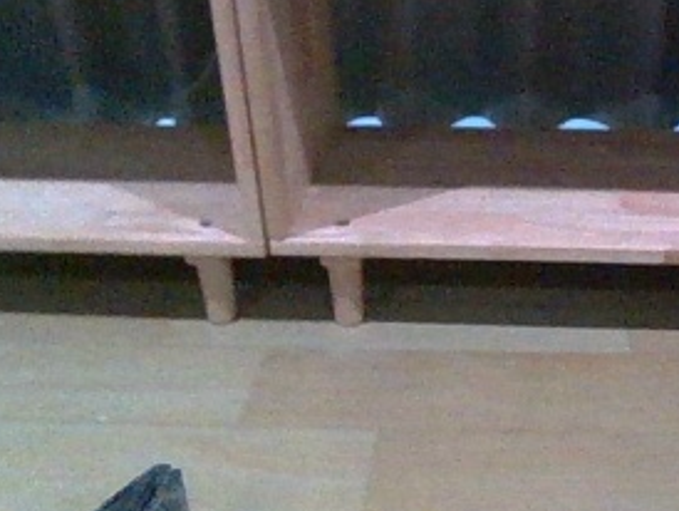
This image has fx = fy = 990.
Could you estimate how far the spot at pixel [296, 214] is from the camera (inches)?

Approximately 40.6 in.

Estimate the distance that separates the spot at pixel [330, 236] and the spot at pixel [638, 343]. Measure in inches.

Approximately 12.9 in.

Compute the norm of the vector from the spot at pixel [244, 388] to the spot at pixel [296, 214]. Measure in inches.

Approximately 7.2 in.

How far is the spot at pixel [244, 388] from me, looking through this camera (inches)?

Approximately 38.7 in.

The spot at pixel [308, 192] and the spot at pixel [655, 358]: distance (inches)?

Approximately 15.9 in.

How far does the spot at pixel [330, 236] lie from the point of view of this shot (inches)?

Approximately 39.4 in.

How much distance separates the camera from the spot at pixel [655, 358] (inches)?

Approximately 37.5 in.

